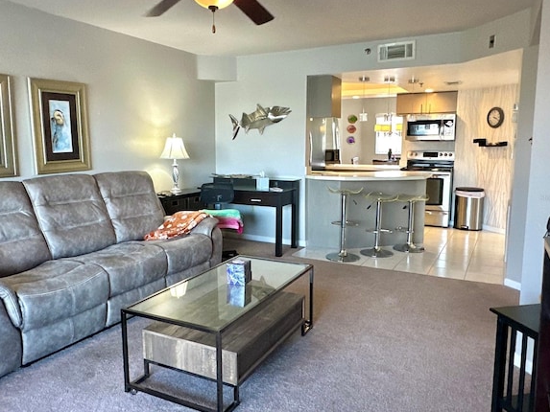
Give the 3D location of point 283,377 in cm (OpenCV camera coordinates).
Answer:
(5, 95, 234)

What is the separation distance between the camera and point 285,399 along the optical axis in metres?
2.15

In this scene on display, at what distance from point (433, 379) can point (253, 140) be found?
3864 millimetres

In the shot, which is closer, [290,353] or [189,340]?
[189,340]

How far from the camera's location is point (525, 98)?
3.70m

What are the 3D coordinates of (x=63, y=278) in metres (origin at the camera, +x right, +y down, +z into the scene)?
(-1.31, 0.45, 2.59)

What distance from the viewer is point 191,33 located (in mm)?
4222

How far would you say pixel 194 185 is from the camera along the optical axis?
5418 mm

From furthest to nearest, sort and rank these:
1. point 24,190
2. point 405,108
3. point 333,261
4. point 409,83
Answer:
point 405,108, point 409,83, point 333,261, point 24,190

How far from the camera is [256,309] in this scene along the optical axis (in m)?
2.28

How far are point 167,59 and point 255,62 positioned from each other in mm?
1145

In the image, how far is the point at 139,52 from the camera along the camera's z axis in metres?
4.44

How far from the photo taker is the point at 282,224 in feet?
17.2

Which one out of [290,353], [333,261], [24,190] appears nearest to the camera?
[290,353]

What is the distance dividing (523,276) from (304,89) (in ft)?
11.2

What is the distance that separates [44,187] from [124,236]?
0.76 meters

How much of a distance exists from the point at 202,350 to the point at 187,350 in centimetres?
9

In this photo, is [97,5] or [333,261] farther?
[333,261]

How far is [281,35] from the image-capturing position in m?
4.35

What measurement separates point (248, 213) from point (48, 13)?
10.5ft

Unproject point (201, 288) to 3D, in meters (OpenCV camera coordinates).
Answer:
(-0.46, 0.52, 2.63)

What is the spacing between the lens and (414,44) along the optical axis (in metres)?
4.51

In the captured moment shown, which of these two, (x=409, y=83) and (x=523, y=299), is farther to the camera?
(x=409, y=83)
